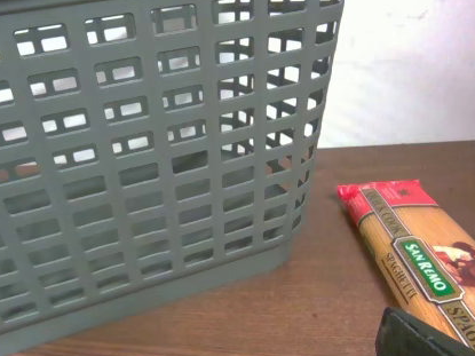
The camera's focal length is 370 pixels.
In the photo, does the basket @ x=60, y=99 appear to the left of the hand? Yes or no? Yes
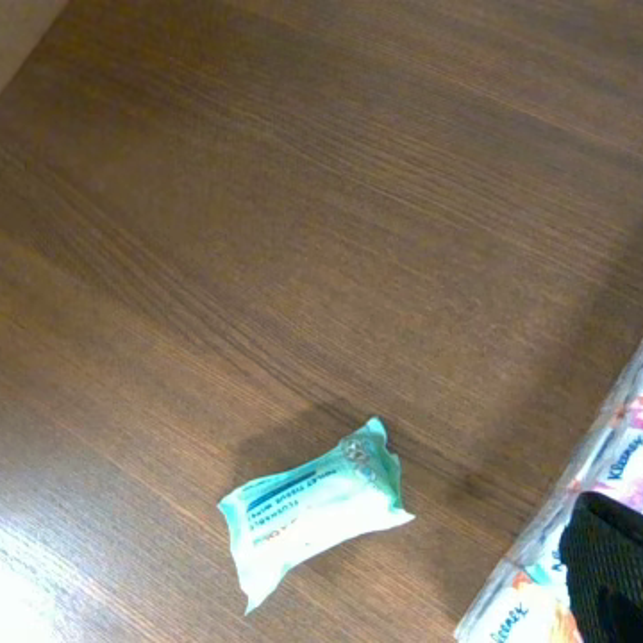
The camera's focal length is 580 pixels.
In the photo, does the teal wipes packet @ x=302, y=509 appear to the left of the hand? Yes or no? No
